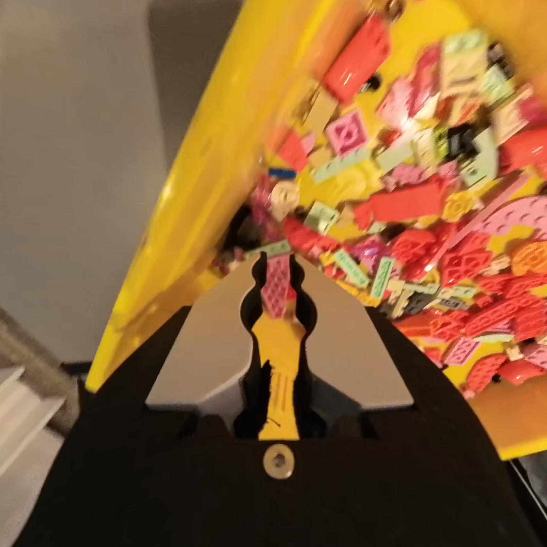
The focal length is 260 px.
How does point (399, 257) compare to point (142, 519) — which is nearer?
point (142, 519)

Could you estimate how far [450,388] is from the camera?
0.214 ft

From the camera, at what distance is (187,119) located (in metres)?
0.146

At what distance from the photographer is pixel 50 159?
170 mm

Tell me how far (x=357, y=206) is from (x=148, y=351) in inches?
4.93

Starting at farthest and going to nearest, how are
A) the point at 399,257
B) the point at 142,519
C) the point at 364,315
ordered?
the point at 399,257
the point at 364,315
the point at 142,519

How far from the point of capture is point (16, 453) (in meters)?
1.600

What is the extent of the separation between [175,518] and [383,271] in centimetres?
15.6

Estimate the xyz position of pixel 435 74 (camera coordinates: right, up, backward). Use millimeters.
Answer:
(73, 87, -117)

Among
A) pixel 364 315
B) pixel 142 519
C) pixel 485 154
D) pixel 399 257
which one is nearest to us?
pixel 142 519

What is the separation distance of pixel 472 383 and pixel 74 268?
0.347m

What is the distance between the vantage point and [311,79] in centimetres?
11.0

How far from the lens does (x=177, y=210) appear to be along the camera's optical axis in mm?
66

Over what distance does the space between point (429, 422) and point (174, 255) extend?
0.288 feet

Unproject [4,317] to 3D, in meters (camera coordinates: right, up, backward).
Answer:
(-1.427, -0.241, -1.439)

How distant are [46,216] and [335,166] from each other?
201 mm

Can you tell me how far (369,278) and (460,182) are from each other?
72mm

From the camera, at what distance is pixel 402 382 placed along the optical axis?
0.067 m

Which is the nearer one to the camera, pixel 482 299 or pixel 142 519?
pixel 142 519

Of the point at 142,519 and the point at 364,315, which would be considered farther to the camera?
the point at 364,315

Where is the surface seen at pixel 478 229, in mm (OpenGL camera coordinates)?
(120, 25, -148)

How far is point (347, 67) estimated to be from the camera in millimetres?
113

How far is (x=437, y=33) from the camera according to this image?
113 mm
